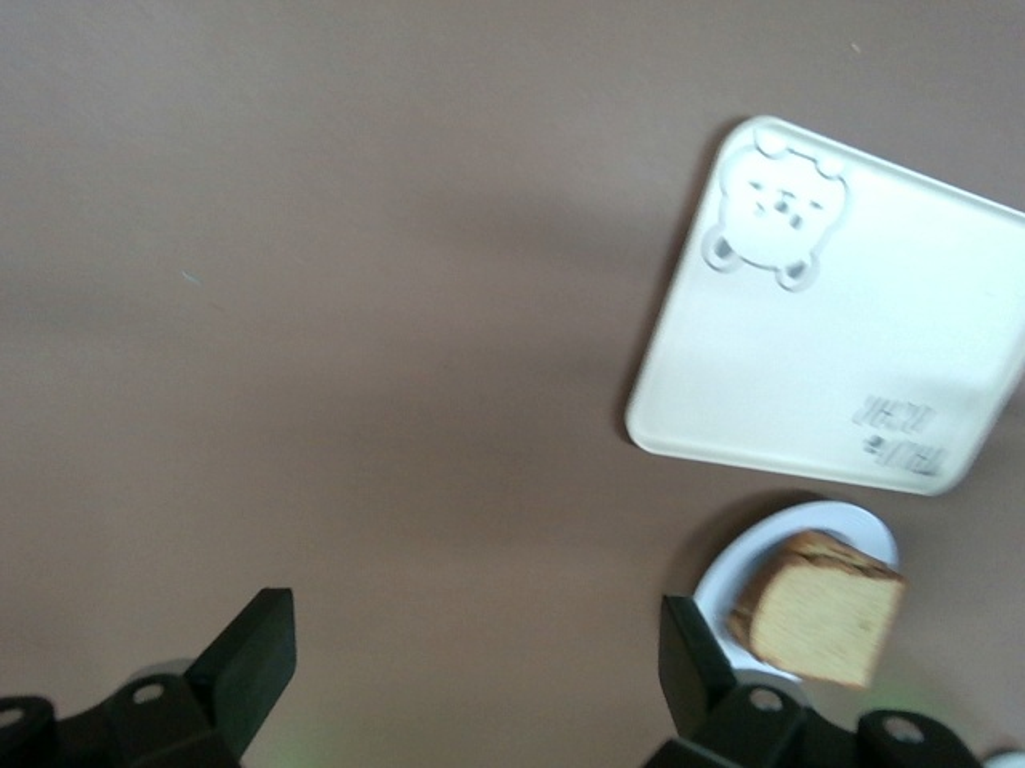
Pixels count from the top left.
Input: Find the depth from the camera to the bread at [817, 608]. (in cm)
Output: 55.4 centimeters
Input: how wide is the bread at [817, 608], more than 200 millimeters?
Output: no
